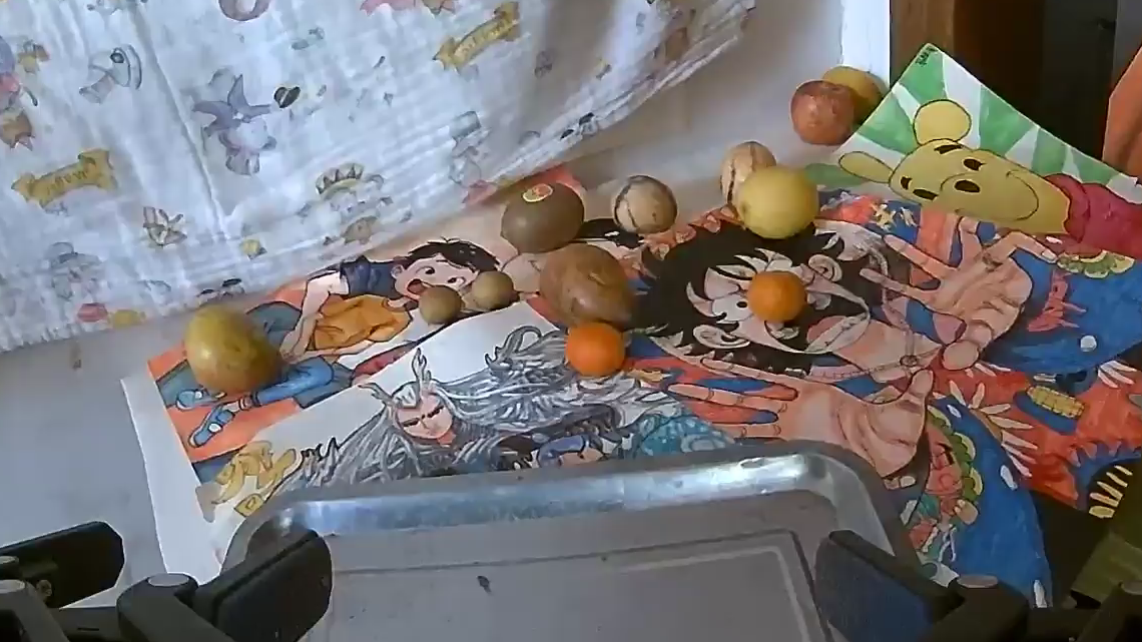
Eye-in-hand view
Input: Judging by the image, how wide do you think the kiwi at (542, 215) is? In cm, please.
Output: I'd estimate 6 centimetres.
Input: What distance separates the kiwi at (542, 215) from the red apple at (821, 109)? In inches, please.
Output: That's roughly 12 inches.
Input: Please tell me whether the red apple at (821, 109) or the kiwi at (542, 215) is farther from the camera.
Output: The more distant is the red apple.
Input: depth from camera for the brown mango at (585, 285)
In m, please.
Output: The depth is 0.45 metres.
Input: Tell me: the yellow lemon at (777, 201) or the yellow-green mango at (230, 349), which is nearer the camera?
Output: Pretty sure it's the yellow-green mango.
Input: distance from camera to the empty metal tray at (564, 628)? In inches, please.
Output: 12 inches.
